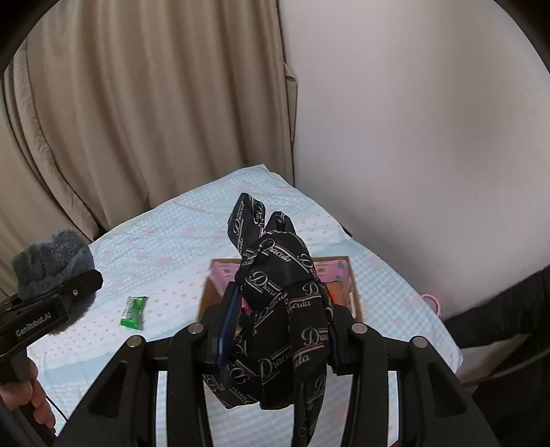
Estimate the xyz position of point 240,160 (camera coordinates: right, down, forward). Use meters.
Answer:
(-0.168, -0.349, 0.978)

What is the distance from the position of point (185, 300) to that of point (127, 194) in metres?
0.60

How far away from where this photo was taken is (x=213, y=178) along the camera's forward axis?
980 mm

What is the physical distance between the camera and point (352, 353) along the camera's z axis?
2.59 inches

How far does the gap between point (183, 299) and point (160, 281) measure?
11.3cm

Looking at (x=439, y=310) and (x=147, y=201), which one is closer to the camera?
(x=439, y=310)

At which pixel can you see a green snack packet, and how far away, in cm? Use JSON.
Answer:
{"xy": [134, 311], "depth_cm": 46.4}

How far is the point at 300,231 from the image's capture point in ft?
2.11

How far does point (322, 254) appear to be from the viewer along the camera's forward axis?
1.896ft

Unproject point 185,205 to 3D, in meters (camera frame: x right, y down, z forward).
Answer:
(-0.344, -0.103, 0.756)

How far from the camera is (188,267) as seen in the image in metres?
0.59

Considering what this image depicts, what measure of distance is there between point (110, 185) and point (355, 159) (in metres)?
0.97

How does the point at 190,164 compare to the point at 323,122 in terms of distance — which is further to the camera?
the point at 190,164

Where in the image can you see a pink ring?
(435, 302)

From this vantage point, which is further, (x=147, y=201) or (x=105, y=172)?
(x=147, y=201)

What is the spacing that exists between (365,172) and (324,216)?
20.5 centimetres

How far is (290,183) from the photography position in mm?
1078

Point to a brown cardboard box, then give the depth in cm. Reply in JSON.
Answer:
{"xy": [354, 292], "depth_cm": 38.0}

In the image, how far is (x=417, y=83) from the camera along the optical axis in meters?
0.31

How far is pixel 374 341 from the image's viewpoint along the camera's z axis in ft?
0.21
